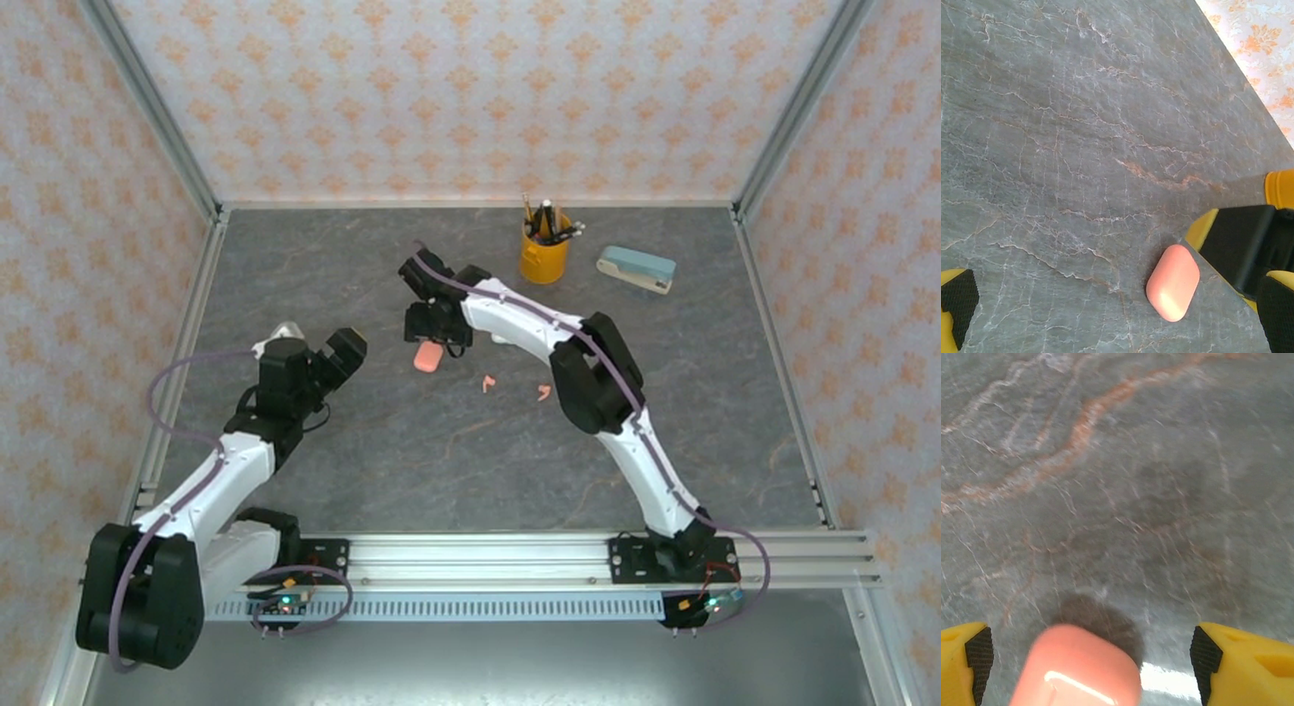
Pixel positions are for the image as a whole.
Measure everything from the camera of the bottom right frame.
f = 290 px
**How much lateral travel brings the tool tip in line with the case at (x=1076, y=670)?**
left: 0.005 metres

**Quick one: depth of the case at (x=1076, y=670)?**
about 0.100 metres

